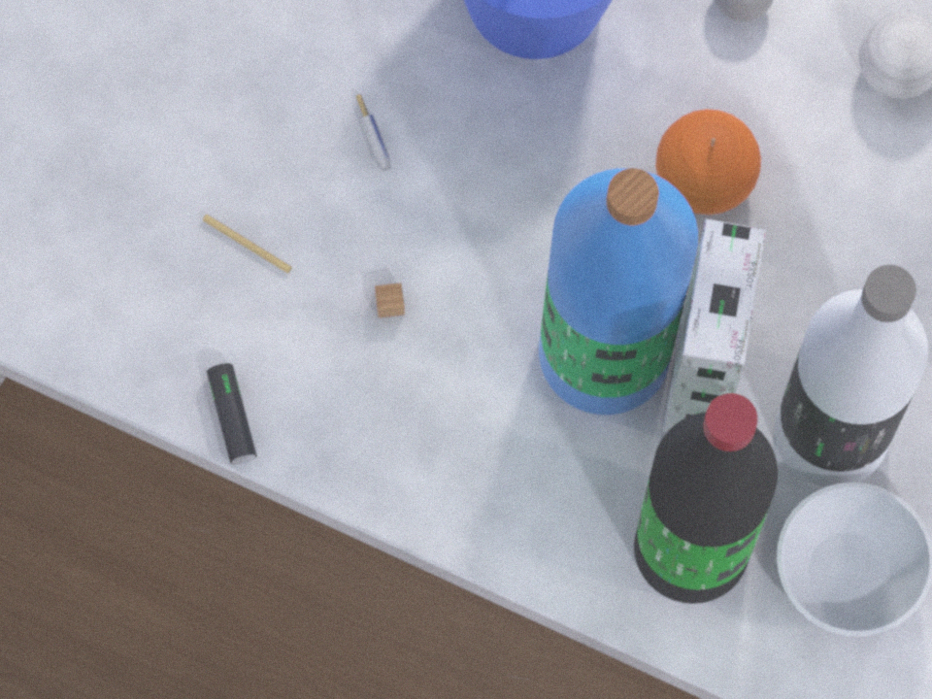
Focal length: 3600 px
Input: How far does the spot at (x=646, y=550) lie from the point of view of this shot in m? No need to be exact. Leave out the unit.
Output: 2.3
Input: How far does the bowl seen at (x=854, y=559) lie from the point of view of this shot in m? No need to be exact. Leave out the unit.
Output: 2.3
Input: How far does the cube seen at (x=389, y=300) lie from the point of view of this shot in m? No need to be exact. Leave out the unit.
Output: 2.4
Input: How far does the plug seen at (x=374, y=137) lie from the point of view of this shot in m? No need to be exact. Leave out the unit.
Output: 2.4
